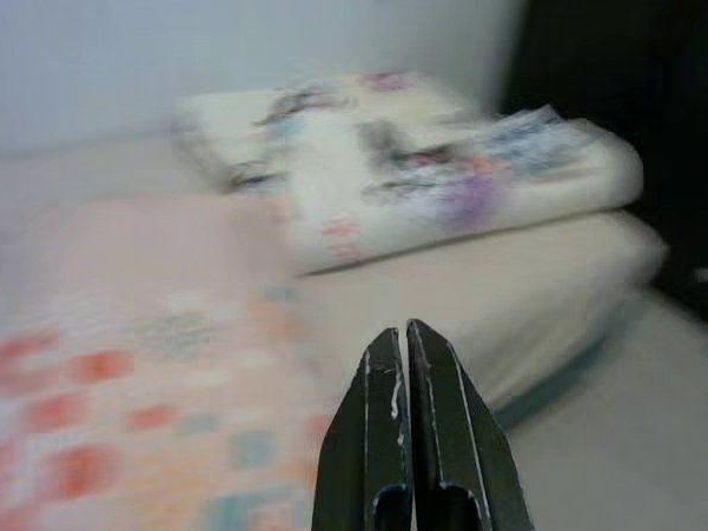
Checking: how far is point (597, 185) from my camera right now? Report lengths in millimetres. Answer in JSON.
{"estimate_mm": 867}
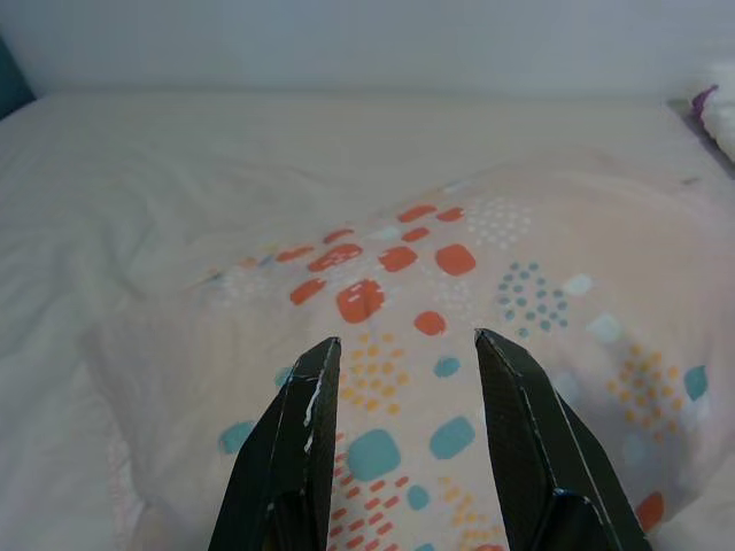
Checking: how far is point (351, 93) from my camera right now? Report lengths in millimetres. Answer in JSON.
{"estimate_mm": 858}
